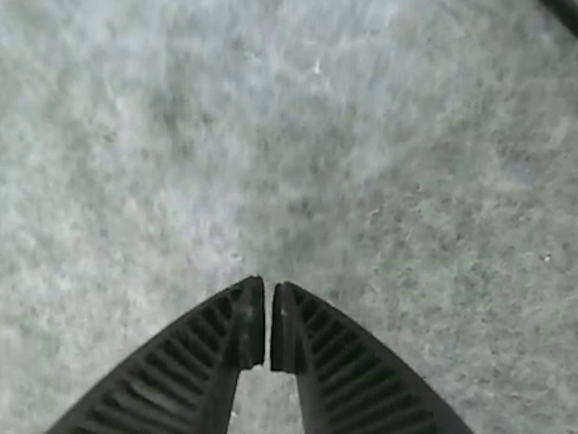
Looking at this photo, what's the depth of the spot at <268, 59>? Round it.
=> 12 cm
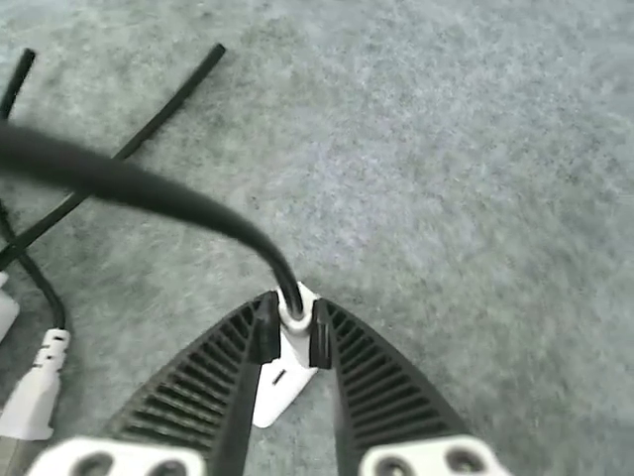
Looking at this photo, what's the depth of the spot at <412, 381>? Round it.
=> 10 cm
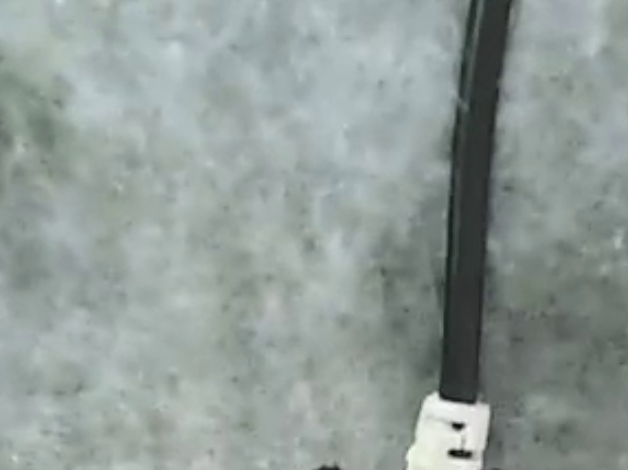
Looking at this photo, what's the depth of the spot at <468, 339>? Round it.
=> 14 cm
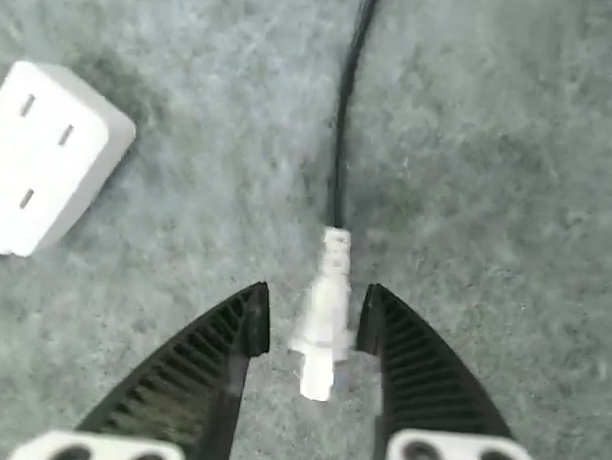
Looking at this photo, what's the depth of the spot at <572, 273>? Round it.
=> 16 cm
